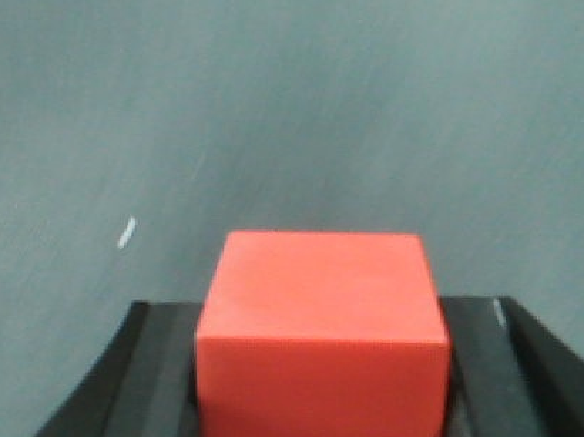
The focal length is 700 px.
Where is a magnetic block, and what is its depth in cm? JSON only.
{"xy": [324, 342], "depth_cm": 9.2}
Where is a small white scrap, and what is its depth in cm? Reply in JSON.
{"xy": [131, 222], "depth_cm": 30.0}
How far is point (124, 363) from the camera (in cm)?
9.5
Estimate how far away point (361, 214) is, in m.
0.284
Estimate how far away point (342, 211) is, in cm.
28.6
